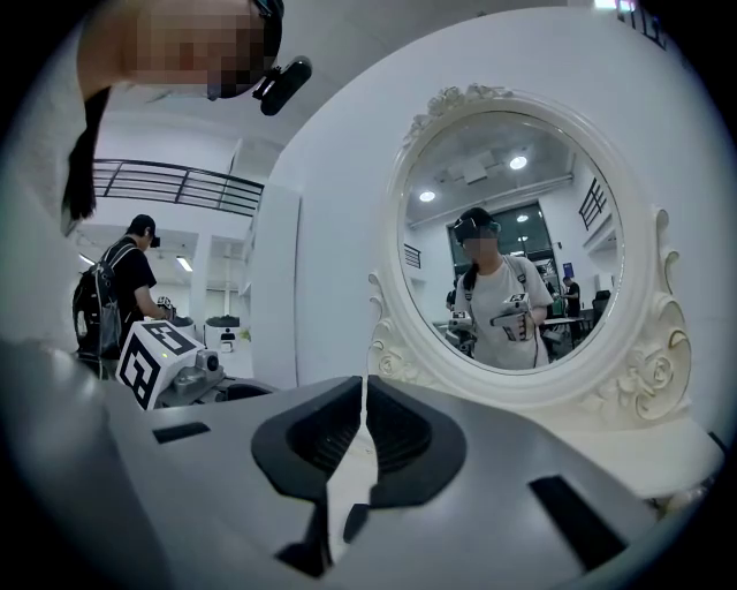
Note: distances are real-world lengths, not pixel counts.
distance from pixel (x=400, y=339) to pixel (x=351, y=227):
16.5 inches
camera proximity pixel (x=400, y=339) vs pixel (x=351, y=227):
pixel (x=400, y=339)
pixel (x=242, y=224) distance to camera:
97.9 inches
pixel (x=419, y=368) observed depth:
13.4 inches
Euclidean distance pixel (x=419, y=368) to pixel (x=242, y=224):
134.2 inches
